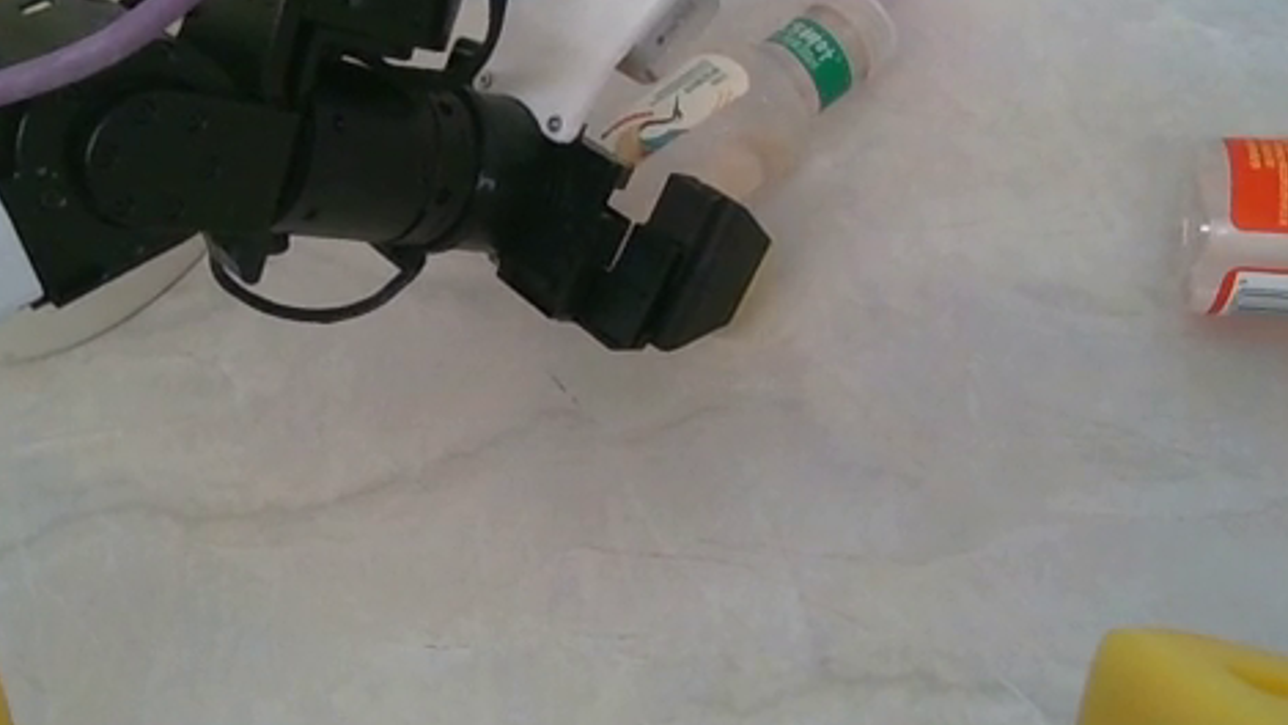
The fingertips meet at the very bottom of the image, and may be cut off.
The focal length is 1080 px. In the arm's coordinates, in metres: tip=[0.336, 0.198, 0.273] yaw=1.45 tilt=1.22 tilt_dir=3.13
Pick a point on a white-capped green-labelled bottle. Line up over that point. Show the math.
White-capped green-labelled bottle: pixel (729, 124)
Where the gripper would land: below the picture
Offset right in the picture: about 0.022 m
Offset up in the picture: about 0.323 m
Picture right, in the arm's axes = (cos(yaw), sin(yaw)) = (cos(1.45), sin(1.45)) = (0.121, 0.993)
Picture up, in the arm's axes = (-sin(yaw), cos(yaw)) = (-0.993, 0.121)
Move = offset right * picture right + offset up * picture up = 0.022 * (0.121, 0.993) + 0.323 * (-0.993, 0.121) = (-0.318, 0.061) m
Target = tip + move = (0.336, 0.198) + (-0.318, 0.061) = (0.018, 0.259) m
Distance to move = sqrt((-0.318)^2 + 0.061^2) = 0.324 m
Already lined up (within 0.02 m)? 0.324 >= 0.02, so no
